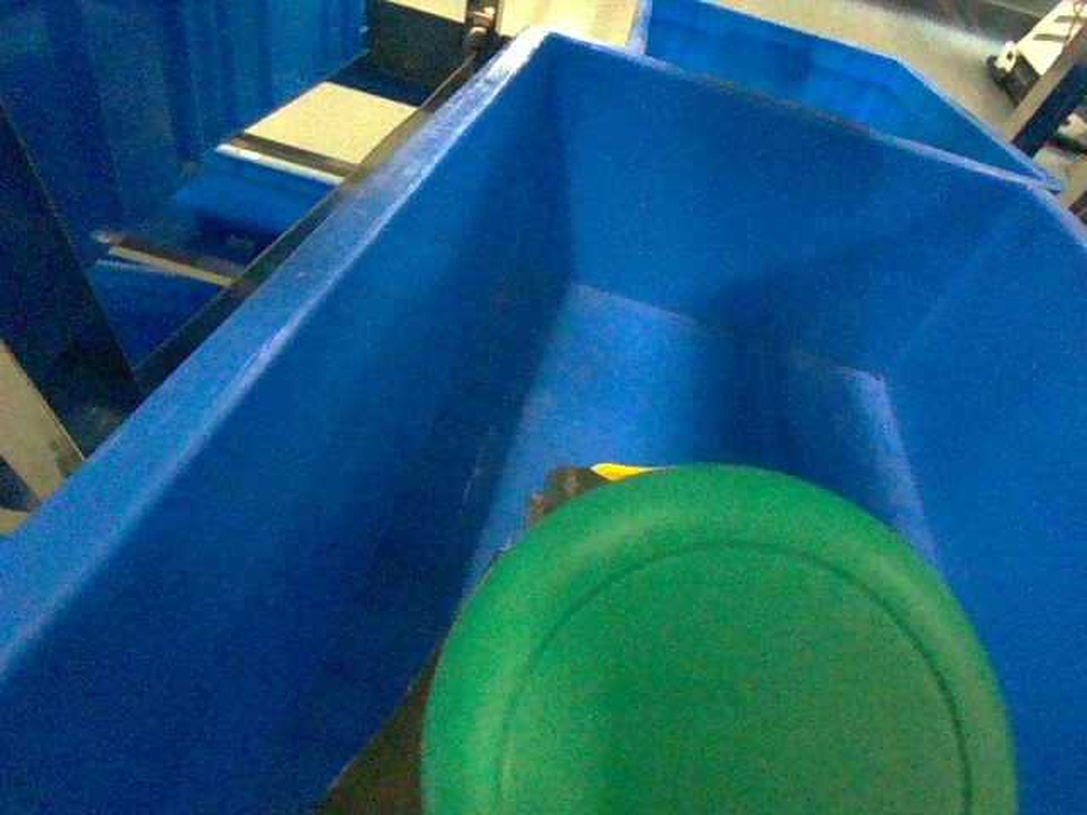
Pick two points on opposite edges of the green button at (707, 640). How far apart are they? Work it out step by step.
True size ~ 5.7 cm
Endpoints: (447, 640), (977, 640)
Size in pixels = 977 - 447 = 530 px
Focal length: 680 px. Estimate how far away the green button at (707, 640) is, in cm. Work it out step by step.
Distance = focal length * true size / size in pixels = 680 * 5.7 / 530 = 7.3 cm
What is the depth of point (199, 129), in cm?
49.0
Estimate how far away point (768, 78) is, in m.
0.823
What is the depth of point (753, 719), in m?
0.066
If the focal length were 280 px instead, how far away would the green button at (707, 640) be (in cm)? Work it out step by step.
Distance = focal length * true size / size in pixels = 280 * 5.7 / 530 = 3.0 cm
